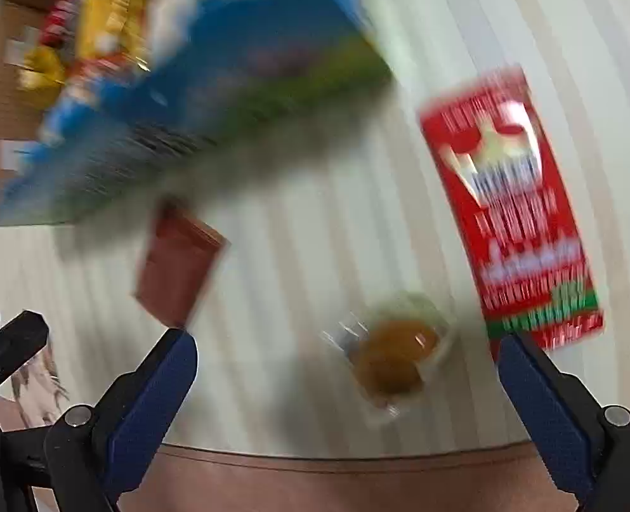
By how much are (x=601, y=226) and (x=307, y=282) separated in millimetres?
158

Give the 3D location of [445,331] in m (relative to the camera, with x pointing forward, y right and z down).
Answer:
(0.188, 0.065, 0.039)

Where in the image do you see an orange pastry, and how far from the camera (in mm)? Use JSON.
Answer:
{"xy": [397, 354], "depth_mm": 183}

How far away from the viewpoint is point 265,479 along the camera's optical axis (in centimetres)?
25.0

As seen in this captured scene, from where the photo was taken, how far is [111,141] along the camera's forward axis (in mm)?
174

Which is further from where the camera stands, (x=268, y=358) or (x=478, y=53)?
(x=268, y=358)

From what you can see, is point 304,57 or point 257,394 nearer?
point 304,57

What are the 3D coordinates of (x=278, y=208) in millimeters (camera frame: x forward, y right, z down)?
(222, -21, -27)

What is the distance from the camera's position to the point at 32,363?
0.406 metres

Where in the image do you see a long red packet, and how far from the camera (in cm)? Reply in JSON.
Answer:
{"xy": [514, 205], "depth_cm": 16.7}

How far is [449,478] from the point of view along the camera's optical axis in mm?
193

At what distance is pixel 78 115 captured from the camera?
0.453ft

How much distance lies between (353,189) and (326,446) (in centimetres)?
15.6

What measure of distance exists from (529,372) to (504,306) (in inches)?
3.61

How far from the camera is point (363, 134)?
0.644 feet

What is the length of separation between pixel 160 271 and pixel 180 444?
145 mm

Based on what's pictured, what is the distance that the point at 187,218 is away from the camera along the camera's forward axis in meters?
0.253

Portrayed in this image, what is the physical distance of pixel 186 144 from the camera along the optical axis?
0.697ft

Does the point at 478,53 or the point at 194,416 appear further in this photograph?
the point at 194,416
